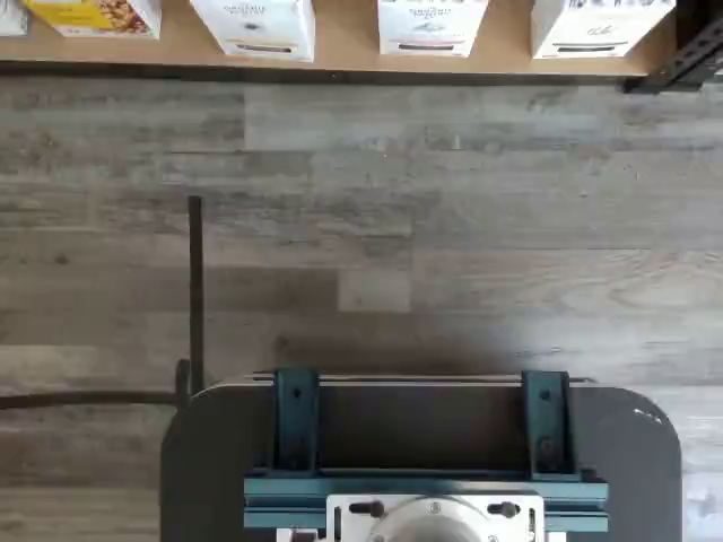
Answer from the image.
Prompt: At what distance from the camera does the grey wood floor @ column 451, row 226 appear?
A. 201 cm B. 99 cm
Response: B

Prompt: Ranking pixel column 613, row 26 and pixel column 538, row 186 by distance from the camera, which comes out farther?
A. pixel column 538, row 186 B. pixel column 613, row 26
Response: A

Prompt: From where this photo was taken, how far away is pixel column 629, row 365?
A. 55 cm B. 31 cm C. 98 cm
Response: C

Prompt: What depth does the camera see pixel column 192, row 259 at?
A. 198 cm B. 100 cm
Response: B

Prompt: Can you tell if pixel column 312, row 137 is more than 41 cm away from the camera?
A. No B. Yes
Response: B

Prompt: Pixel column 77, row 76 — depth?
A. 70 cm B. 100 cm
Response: B

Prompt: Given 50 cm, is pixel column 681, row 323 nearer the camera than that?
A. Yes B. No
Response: B

